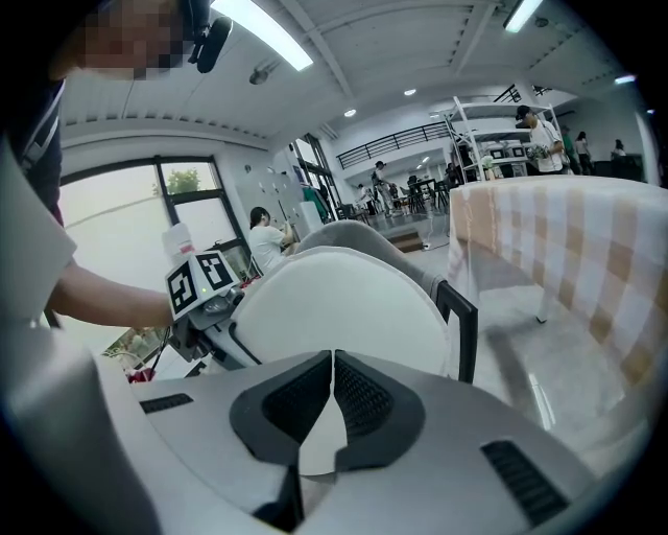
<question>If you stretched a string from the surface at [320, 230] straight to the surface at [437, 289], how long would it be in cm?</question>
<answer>Looks like 37.5 cm.</answer>
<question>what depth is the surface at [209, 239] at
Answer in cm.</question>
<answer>Roughly 184.6 cm from the viewpoint.</answer>
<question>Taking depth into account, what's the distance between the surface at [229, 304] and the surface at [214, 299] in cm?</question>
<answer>Looks like 2.4 cm.</answer>
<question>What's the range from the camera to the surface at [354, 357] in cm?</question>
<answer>It's roughly 9.5 cm from the lens.</answer>
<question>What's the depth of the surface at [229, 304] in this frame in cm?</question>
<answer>Its depth is about 19.6 cm.</answer>
